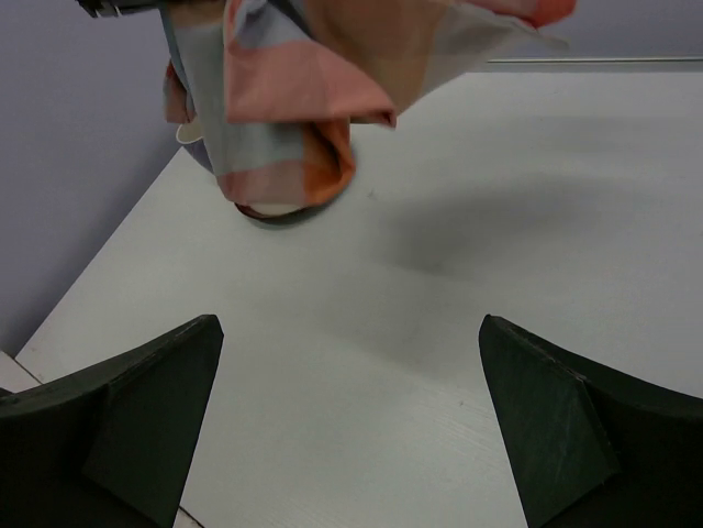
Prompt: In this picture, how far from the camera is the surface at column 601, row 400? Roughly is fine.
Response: 76mm

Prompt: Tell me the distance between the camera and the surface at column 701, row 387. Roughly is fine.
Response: 345mm

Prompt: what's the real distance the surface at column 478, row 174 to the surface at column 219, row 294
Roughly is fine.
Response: 384mm

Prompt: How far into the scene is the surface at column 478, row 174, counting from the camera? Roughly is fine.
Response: 543mm

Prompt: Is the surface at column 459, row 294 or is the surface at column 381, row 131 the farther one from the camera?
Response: the surface at column 381, row 131

